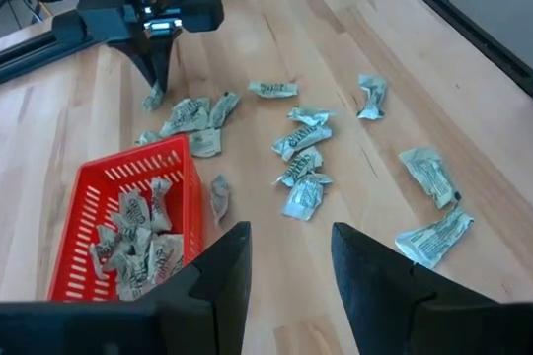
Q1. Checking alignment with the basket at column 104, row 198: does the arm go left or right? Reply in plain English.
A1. The basket at column 104, row 198 is positioned to the gripper's left.

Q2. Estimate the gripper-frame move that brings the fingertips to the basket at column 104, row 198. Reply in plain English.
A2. Move 16.6 cm left, 6.7 cm down and 18.9 cm forward.

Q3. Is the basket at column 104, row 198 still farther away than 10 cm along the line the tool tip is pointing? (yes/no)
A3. Yes

